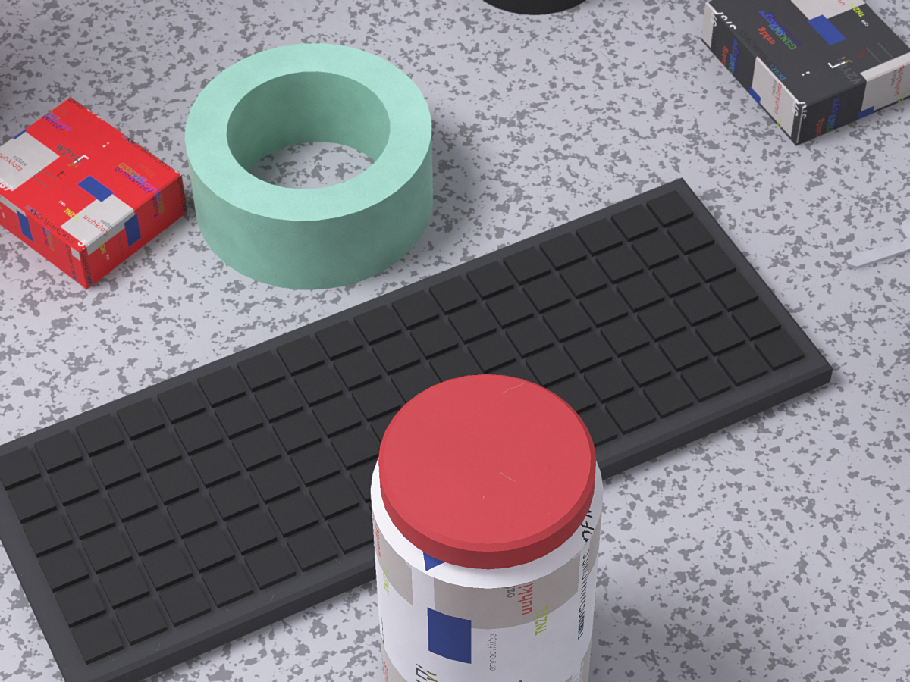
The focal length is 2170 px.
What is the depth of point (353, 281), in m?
1.009
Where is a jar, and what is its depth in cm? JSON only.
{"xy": [486, 535], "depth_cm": 74.3}
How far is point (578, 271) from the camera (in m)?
0.992
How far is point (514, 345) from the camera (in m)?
0.967
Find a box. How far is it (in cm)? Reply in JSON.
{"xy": [85, 192], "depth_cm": 101.0}
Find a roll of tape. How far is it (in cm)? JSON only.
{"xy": [304, 111], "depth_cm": 105.1}
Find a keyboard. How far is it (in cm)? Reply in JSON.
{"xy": [304, 414], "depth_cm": 94.2}
